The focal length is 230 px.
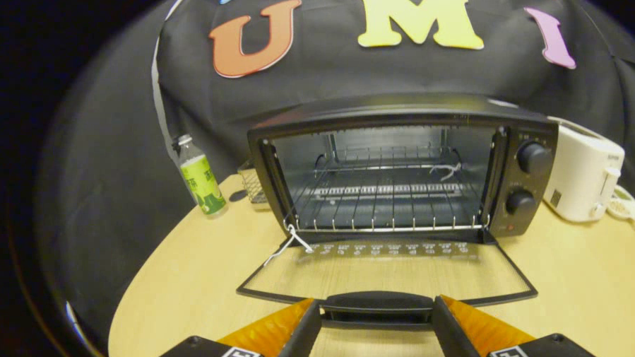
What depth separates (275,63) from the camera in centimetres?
56.9

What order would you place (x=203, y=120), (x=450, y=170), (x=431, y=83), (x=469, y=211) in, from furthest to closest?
1. (x=203, y=120)
2. (x=431, y=83)
3. (x=450, y=170)
4. (x=469, y=211)

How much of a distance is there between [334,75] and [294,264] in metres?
0.506

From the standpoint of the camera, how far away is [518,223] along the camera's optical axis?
0.192 metres

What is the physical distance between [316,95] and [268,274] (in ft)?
1.594

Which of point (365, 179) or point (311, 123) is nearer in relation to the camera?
point (311, 123)

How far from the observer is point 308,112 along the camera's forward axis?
271mm

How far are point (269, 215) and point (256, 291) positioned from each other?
18.5 centimetres

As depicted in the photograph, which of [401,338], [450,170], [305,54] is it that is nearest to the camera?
[401,338]

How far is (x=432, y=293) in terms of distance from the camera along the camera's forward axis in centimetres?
19.2

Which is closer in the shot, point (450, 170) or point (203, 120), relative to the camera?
point (450, 170)

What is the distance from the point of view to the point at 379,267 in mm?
249

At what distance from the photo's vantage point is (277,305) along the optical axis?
0.230 meters

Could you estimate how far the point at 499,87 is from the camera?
1.408ft

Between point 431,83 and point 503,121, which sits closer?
point 503,121

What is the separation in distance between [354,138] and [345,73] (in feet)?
0.785

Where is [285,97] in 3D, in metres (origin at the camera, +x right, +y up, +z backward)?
(-0.098, 0.251, -0.590)

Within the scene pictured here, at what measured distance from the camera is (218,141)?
69.0 centimetres

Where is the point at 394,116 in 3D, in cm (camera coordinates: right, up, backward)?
(6.4, 6.5, -19.1)

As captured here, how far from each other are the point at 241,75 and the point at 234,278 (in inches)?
23.78

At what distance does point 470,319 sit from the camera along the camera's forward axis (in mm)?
76

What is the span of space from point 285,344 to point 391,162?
40.0 centimetres

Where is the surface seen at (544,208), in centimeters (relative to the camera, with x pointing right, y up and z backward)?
(37.6, -3.7, -24.7)
